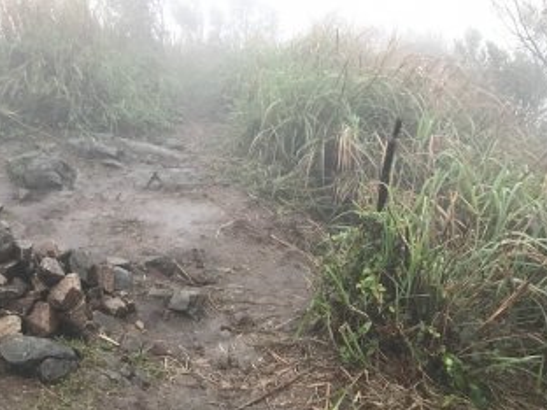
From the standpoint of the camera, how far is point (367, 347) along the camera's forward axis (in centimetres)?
252

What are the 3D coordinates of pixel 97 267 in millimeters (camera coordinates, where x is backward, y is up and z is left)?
(-2680, -300, 863)

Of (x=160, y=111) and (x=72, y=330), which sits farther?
(x=160, y=111)

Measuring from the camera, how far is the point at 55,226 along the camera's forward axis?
3.63 meters

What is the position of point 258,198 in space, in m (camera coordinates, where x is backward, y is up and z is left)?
(-4.35, 0.06, 0.13)

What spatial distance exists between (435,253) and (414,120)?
7.95 feet

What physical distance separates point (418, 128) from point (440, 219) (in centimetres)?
181

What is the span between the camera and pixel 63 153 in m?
4.67

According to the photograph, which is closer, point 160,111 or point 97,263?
point 97,263

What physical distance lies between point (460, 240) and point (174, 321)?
1.43m

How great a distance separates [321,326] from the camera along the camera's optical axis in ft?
8.96

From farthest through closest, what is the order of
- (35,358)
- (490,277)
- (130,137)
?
(130,137) > (490,277) > (35,358)

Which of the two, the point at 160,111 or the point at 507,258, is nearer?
the point at 507,258

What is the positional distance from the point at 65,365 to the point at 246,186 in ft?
8.36

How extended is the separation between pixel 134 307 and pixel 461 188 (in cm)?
198

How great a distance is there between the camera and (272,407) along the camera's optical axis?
2298 mm

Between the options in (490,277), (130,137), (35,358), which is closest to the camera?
(35,358)

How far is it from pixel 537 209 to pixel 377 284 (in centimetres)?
93

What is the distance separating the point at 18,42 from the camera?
5.17 meters

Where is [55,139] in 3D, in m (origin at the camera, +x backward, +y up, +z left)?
(-4.90, 0.60, 2.02)

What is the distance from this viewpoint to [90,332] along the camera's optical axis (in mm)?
2411

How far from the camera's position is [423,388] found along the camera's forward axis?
2.38 m

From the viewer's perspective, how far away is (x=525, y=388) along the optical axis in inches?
94.9
